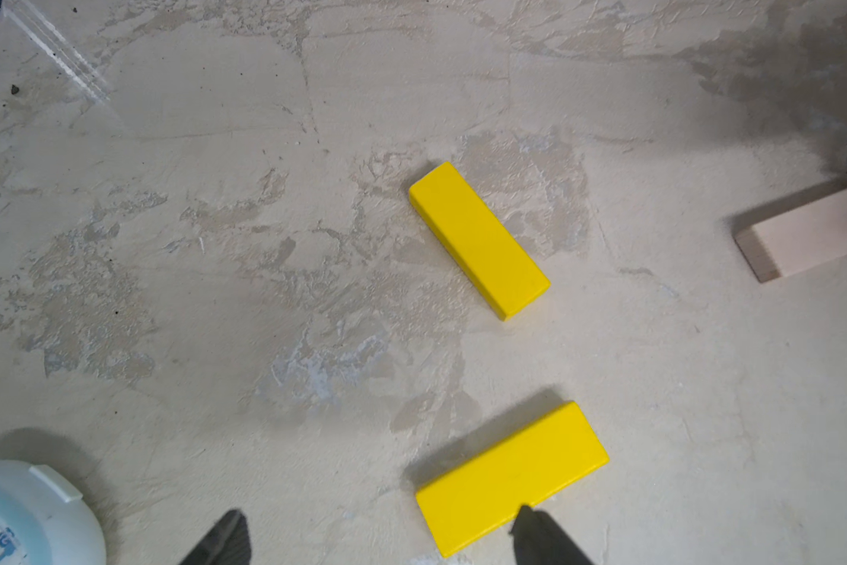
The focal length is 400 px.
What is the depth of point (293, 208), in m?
0.26
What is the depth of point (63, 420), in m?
0.24
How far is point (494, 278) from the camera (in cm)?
21.9
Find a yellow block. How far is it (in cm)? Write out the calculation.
Position in the image: (548, 454)
Edge pixels: (429, 525), (592, 429)
Size in pixels = sqrt((592 - 429)^2 + (525 - 429)^2) = 189 px
Real size ≈ 9.0 cm
Distance = focal length * real size / size in pixels = 400 * 9.0 / 189 = 19.0 cm
